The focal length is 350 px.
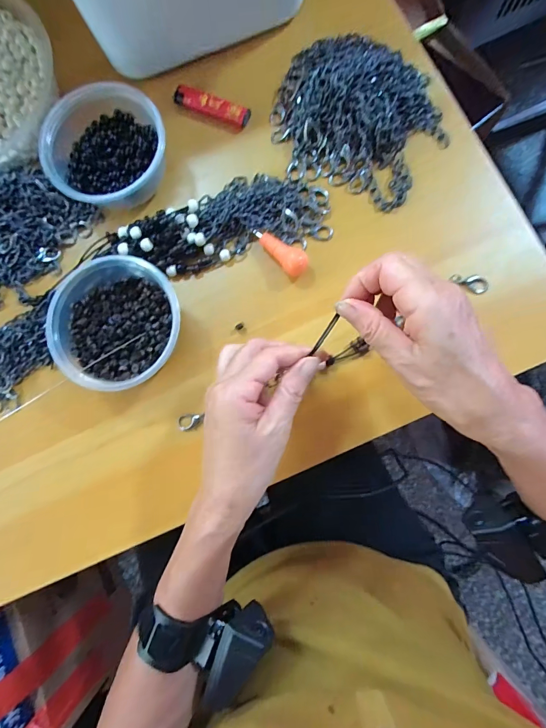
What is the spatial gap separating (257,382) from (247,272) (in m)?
0.142

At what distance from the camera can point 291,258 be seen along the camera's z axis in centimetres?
31.8

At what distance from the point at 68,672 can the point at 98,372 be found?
0.608m

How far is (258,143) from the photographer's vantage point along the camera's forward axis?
355 mm

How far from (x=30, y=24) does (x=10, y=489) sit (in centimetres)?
45.6

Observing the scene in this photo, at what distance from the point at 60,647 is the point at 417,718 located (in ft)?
2.116

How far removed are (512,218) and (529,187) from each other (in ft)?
2.515

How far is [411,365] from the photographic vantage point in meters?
0.216

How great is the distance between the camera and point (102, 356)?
306 millimetres

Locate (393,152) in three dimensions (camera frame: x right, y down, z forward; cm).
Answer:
(11.5, -20.2, 33.6)

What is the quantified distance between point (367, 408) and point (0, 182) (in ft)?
1.298

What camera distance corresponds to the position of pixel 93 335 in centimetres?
31.4

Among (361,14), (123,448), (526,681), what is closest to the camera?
(123,448)

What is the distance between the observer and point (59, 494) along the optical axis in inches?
12.81

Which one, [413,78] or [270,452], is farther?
[413,78]

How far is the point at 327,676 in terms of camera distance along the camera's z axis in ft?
0.837

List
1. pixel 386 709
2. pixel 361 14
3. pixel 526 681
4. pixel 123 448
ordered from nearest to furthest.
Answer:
pixel 386 709
pixel 123 448
pixel 361 14
pixel 526 681

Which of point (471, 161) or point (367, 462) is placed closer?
point (471, 161)

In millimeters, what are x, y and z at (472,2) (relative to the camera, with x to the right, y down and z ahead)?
(422, -764, 745)

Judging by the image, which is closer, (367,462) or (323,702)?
(323,702)

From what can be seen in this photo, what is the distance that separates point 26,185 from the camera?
13.03 inches

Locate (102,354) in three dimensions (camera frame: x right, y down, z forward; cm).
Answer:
(-14.8, -0.9, 30.6)

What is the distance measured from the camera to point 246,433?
23.1cm
